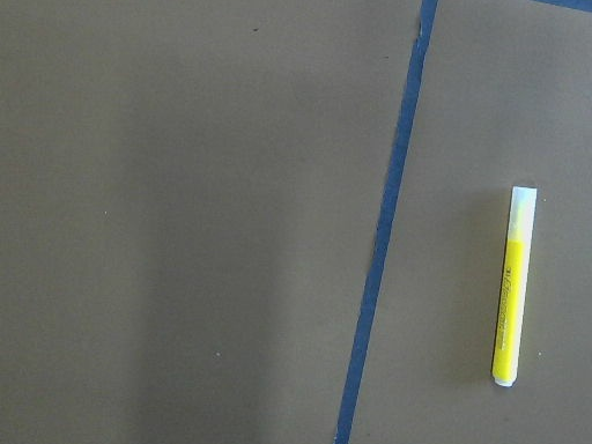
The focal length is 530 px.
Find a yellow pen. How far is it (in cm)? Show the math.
Location: (523, 195)
Edges: (502, 385), (524, 187)
Size in the image = sqrt((524 - 502)**2 + (385 - 187)**2) = 199 px
Physical size ~ 13.3 cm
Distance = focal length * physical size / size in the image = 530 * 13.3 / 199 = 35.4 cm
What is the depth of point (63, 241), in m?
0.355
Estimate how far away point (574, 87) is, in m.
0.357
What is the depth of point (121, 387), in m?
0.360
